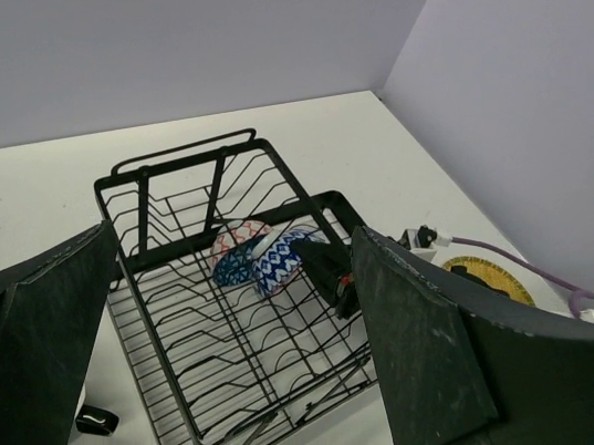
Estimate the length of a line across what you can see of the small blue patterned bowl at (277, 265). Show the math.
Physical size: about 4.4 cm
Edges: (270, 245), (297, 269)
Apparent size = sqrt((297 - 270)^2 + (269 - 245)^2) = 36 px
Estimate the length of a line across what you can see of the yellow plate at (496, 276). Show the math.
Physical size: about 13.9 cm
Edges: (454, 259), (529, 293)
Apparent size = sqrt((529 - 454)^2 + (293 - 259)^2) = 82 px
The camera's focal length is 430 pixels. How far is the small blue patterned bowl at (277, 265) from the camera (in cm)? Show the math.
Distance = focal length * physical size / apparent size = 430 * 4.4 / 36 = 52.6 cm
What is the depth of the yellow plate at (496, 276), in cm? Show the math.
Distance = focal length * physical size / apparent size = 430 * 13.9 / 82 = 72.9 cm
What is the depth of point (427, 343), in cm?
8.5
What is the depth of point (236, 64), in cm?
83.7
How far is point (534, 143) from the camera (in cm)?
79.5
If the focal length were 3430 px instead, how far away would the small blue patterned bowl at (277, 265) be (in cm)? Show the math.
Distance = focal length * physical size / apparent size = 3430 * 4.4 / 36 = 419.2 cm
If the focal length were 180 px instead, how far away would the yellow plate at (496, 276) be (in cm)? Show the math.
Distance = focal length * physical size / apparent size = 180 * 13.9 / 82 = 30.5 cm
